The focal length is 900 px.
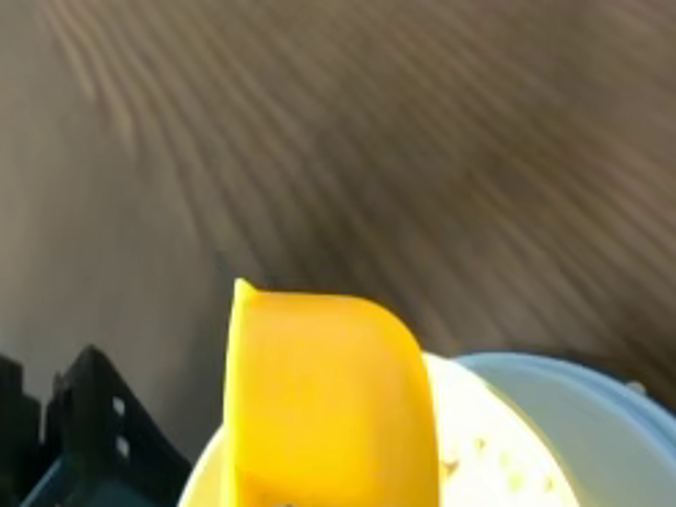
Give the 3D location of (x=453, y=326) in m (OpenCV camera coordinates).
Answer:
(0.037, 0.025, 0.306)

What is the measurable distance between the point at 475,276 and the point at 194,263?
0.136 meters

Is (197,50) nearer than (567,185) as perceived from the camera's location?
No

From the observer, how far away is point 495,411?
0.196 metres

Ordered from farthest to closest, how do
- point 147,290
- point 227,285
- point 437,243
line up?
point 147,290 → point 227,285 → point 437,243

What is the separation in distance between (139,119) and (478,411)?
0.979ft

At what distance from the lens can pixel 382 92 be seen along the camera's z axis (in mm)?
358

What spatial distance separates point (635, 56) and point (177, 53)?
229 mm

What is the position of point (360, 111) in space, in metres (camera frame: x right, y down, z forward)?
(0.007, -0.056, 0.362)

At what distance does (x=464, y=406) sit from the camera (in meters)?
0.204

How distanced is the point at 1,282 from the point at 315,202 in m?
0.218

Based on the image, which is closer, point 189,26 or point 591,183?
point 591,183

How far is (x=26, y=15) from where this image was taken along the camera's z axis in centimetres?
56.0

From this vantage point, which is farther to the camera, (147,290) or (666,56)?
(147,290)

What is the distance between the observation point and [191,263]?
392 mm

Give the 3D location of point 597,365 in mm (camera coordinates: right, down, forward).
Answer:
(74, 33, 275)

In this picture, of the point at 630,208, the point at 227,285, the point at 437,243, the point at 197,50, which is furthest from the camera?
the point at 197,50

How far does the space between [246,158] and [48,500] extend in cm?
18.8

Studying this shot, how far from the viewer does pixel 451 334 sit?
306mm

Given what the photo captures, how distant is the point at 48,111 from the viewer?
19.95 inches

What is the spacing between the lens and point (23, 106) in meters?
0.524

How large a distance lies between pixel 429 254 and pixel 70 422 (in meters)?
0.136

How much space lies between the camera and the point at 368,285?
33.2 cm
